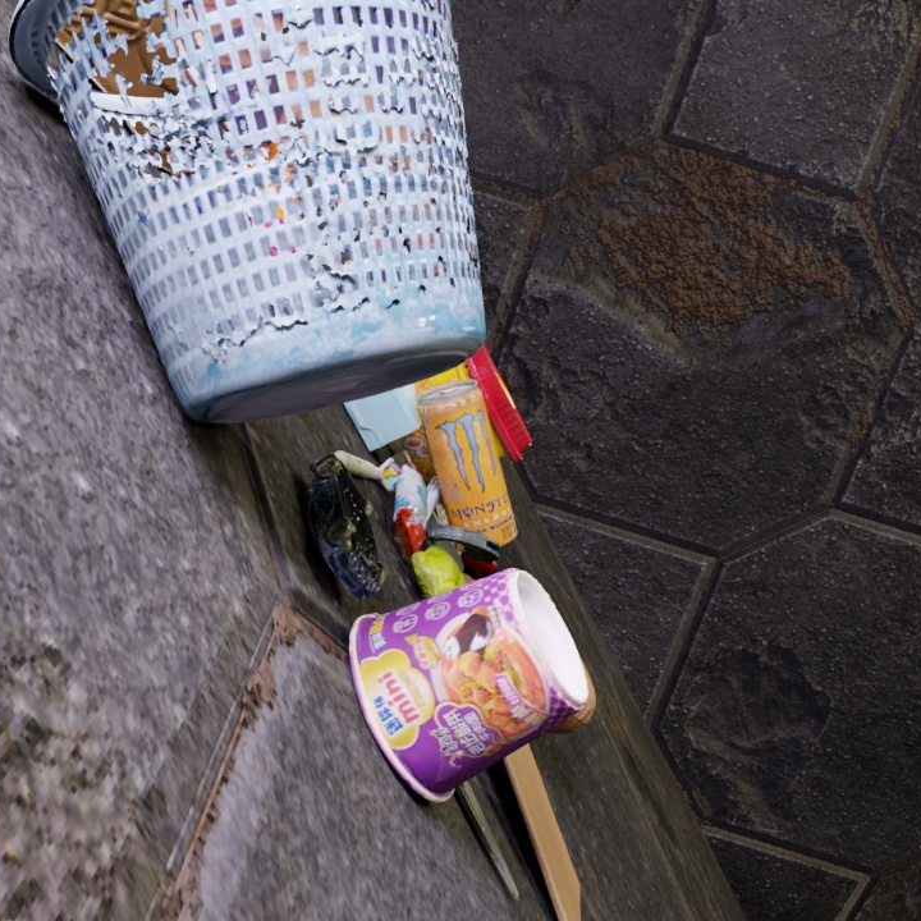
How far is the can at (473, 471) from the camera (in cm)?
103.3
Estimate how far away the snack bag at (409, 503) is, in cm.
95.0
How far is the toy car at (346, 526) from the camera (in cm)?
69.6
